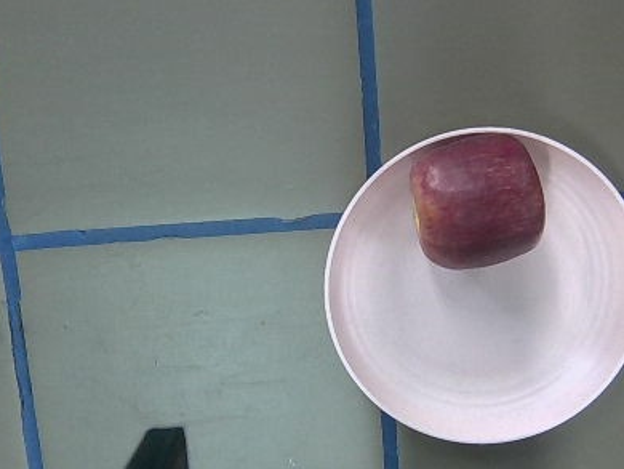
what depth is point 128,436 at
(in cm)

50.6 cm

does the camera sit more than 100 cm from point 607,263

No

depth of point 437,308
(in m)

0.478 m

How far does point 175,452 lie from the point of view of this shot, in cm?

13.5 cm

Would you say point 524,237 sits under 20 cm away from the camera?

No

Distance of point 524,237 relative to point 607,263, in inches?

3.8 in

